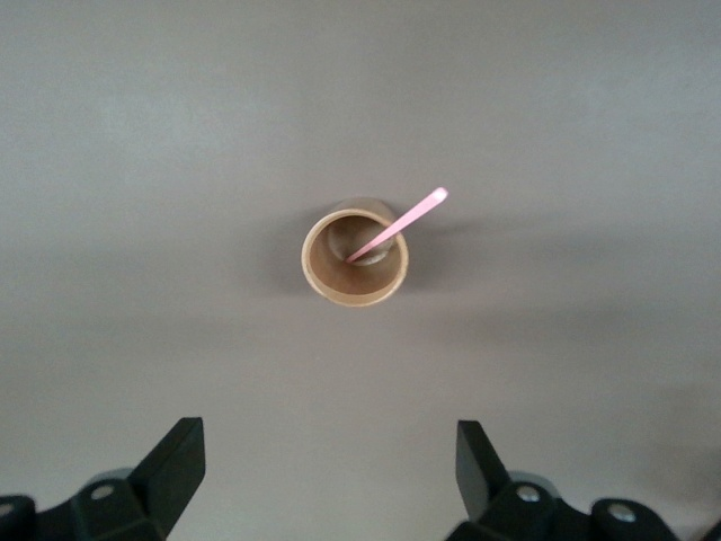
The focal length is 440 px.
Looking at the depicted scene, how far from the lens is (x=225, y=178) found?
1.504 feet

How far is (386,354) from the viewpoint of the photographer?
50.0cm

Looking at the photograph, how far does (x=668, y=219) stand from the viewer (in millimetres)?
449

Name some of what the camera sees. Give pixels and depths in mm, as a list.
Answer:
- chopstick (406, 216): 293 mm
- tan cup (355, 271): 440 mm

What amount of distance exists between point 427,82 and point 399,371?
31.1cm

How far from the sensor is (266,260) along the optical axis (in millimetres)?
479

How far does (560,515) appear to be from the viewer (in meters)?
0.101

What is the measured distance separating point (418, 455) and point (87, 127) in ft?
1.716

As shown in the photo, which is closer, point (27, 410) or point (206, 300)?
point (206, 300)

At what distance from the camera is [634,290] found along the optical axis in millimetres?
468

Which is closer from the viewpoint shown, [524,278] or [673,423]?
[524,278]

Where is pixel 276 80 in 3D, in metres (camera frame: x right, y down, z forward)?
(-0.086, -0.191, 0.432)

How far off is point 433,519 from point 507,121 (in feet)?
1.586

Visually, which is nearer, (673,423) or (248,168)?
(248,168)

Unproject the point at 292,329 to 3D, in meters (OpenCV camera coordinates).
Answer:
(-0.081, 0.065, 0.497)

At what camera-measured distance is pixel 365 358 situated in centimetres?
50.2

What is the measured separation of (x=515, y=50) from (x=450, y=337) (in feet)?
0.987

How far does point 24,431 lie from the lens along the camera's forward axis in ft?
1.795
